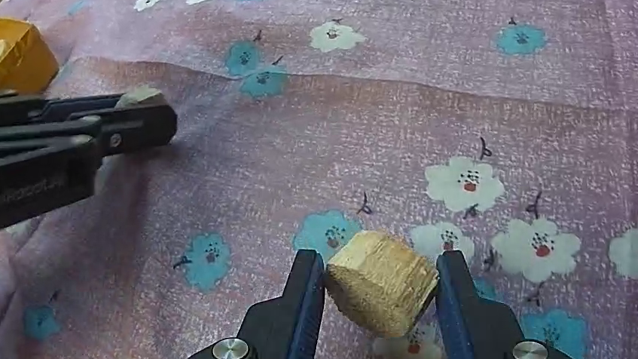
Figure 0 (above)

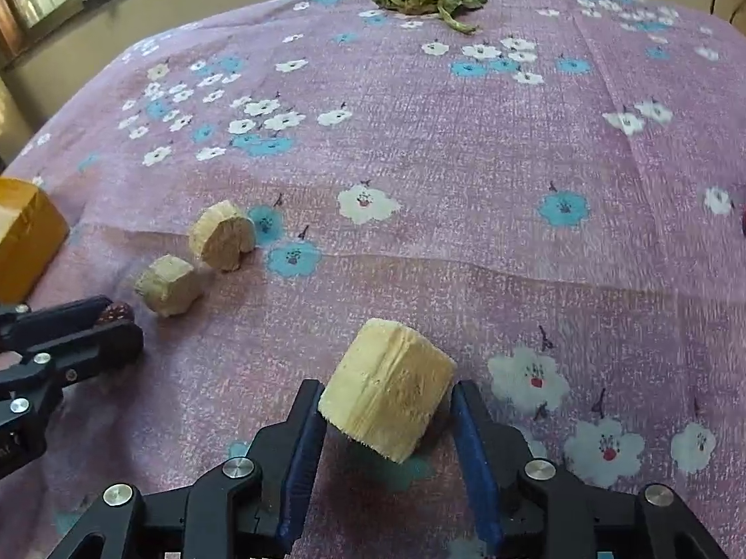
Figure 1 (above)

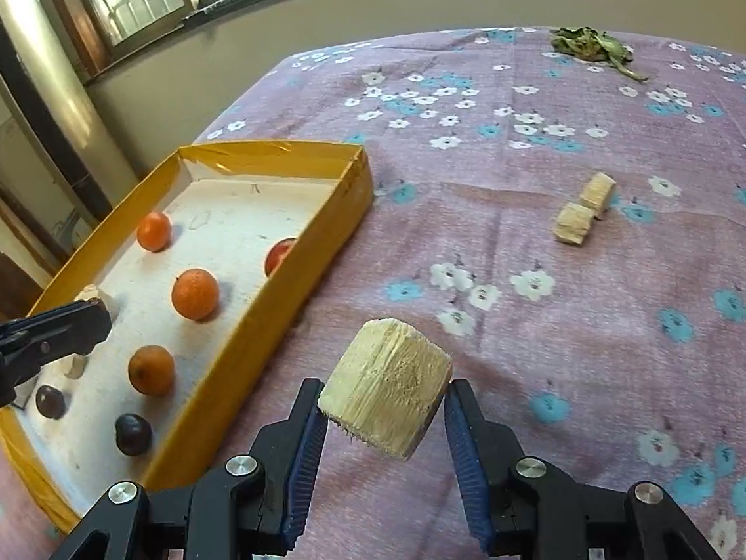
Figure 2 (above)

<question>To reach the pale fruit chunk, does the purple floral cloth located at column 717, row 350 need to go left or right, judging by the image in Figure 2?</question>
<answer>Left.</answer>
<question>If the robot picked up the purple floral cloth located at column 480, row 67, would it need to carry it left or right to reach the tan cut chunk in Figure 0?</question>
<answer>Left.</answer>
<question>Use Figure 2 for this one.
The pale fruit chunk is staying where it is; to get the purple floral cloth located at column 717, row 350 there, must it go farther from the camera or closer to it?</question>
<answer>Closer.</answer>
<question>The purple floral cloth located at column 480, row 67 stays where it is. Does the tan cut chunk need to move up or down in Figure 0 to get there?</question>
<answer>Up.</answer>
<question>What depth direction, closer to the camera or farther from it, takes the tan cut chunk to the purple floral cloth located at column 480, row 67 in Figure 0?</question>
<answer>Farther.</answer>
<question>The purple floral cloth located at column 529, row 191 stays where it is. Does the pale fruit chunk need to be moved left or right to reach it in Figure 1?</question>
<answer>Right.</answer>
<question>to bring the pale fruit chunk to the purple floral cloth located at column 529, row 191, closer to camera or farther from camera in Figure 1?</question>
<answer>Farther.</answer>
